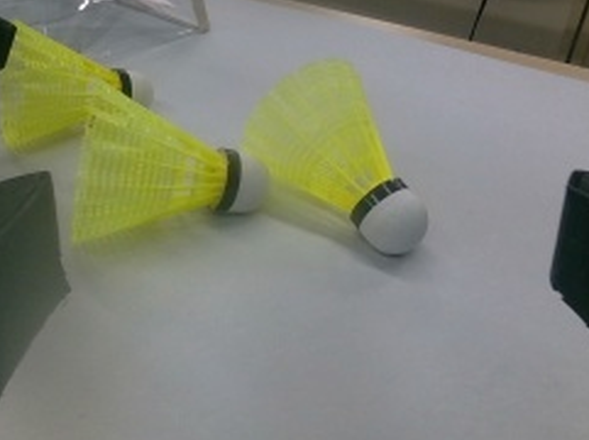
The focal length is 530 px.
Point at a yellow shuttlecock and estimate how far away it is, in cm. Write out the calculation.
Position in the image: (311, 130)
Edges: (277, 88), (427, 228)
Apparent span = sqrt((427 - 277)**2 + (228 - 88)**2) = 205 px
Real span ~ 8.4 cm
Distance from the camera = focal length * real span / apparent span = 530 * 8.4 / 205 = 21.7 cm
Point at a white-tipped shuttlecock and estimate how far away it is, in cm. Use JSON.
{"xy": [157, 174], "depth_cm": 20.1}
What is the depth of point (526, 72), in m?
0.402
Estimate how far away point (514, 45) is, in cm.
147.7
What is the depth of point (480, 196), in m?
0.251
